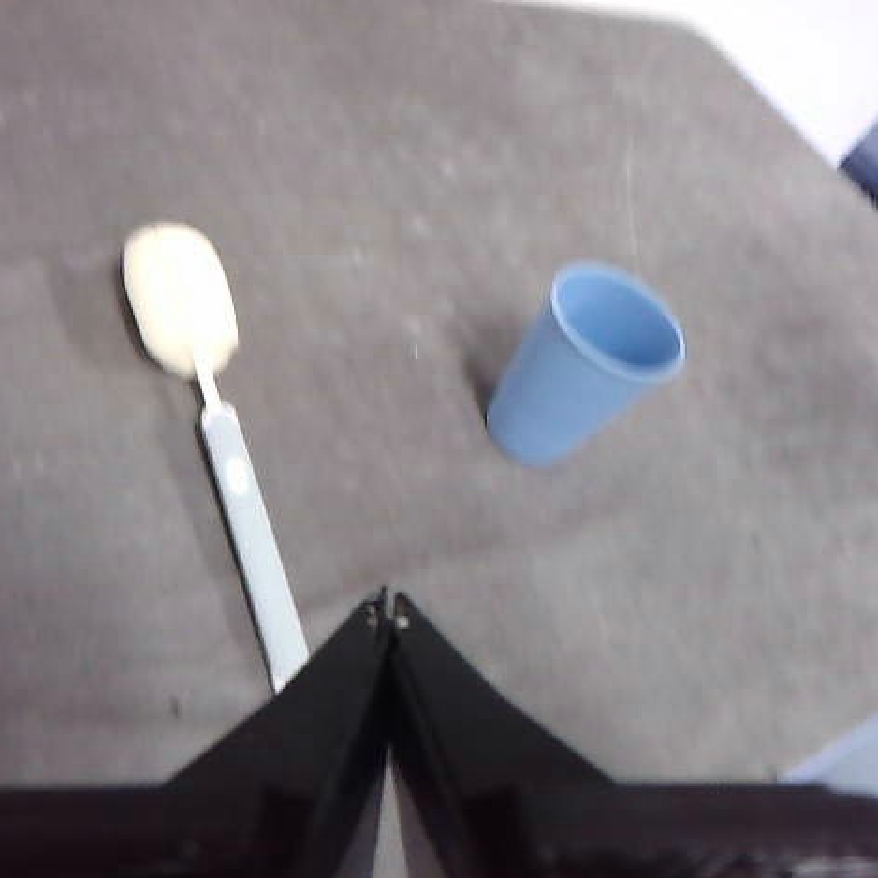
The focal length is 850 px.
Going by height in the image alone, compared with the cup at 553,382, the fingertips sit lower.
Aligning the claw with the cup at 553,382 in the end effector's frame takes 90 mm to the right and 55 mm down.
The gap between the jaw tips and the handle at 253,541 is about 292 mm.
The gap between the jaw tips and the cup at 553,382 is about 346 mm.
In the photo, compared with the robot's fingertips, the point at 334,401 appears higher.
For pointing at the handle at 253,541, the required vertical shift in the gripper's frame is down.
